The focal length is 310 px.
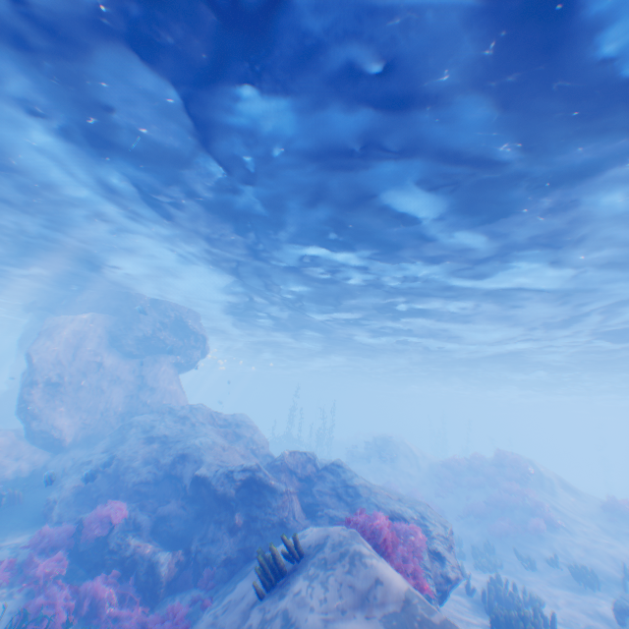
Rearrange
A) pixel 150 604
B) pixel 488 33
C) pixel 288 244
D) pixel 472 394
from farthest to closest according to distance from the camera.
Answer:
1. pixel 472 394
2. pixel 288 244
3. pixel 150 604
4. pixel 488 33

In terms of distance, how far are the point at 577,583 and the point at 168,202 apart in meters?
23.9

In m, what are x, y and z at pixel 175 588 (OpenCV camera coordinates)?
(-4.17, 8.21, 9.44)

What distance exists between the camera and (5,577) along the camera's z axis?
862 centimetres

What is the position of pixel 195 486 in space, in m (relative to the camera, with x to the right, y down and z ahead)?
(-4.33, 6.26, 11.41)

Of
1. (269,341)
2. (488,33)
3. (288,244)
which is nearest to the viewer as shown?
(488,33)

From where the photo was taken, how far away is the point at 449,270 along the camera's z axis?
1453 cm

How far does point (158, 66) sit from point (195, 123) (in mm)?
1435

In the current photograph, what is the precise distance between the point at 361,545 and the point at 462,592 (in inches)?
381

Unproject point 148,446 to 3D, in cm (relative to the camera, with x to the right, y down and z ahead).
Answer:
(-792, 632, 1505)

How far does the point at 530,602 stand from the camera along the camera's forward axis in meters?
12.1

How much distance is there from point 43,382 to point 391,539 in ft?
63.0

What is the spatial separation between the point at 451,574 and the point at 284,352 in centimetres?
3164

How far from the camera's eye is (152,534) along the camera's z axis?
10414mm

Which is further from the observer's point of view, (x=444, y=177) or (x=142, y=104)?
(x=444, y=177)

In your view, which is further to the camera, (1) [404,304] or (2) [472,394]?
(2) [472,394]

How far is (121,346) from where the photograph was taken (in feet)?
69.1

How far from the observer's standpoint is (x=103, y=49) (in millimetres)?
6738

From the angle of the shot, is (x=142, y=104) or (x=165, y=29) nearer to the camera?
(x=165, y=29)

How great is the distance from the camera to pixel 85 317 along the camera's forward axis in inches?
818

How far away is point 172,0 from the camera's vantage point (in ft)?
18.9

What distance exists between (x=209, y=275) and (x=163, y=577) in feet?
44.5

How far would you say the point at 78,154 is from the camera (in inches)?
389
